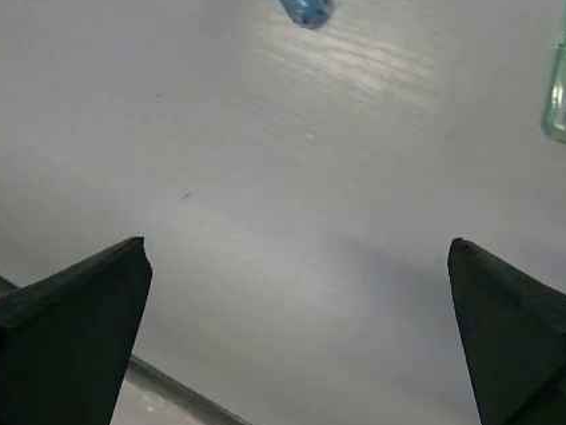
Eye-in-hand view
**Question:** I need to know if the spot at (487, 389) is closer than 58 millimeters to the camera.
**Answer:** nope

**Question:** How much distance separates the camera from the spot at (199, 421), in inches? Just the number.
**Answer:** 12.7

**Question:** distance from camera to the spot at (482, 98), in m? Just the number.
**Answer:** 0.241

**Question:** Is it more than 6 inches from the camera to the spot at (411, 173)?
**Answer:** yep

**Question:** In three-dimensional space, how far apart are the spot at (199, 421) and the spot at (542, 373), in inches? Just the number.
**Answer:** 10.7

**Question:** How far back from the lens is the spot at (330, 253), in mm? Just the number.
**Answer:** 280

